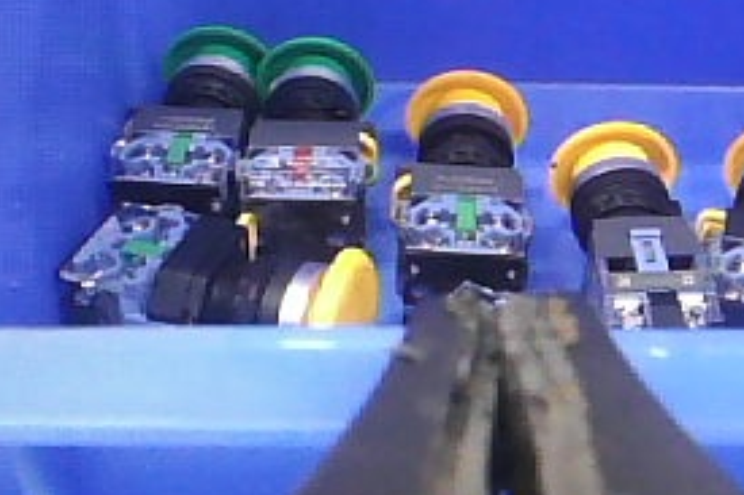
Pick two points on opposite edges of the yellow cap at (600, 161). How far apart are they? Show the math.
Physical size ≈ 3.7 cm
Opposite edges: (550, 171), (675, 148)
Size in the image = √((675 - 550)² + (171 - 148)²) = 127 px
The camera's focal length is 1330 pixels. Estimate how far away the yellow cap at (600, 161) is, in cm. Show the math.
Distance = focal length · physical size / size in the image = 1330 · 3.7 / 127 = 38.7 cm
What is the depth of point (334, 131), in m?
0.395
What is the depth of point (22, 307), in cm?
32.2
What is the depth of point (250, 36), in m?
0.428
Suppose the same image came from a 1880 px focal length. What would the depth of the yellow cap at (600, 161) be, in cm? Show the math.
Distance = focal length · physical size / size in the image = 1880 · 3.7 / 127 = 54.8 cm
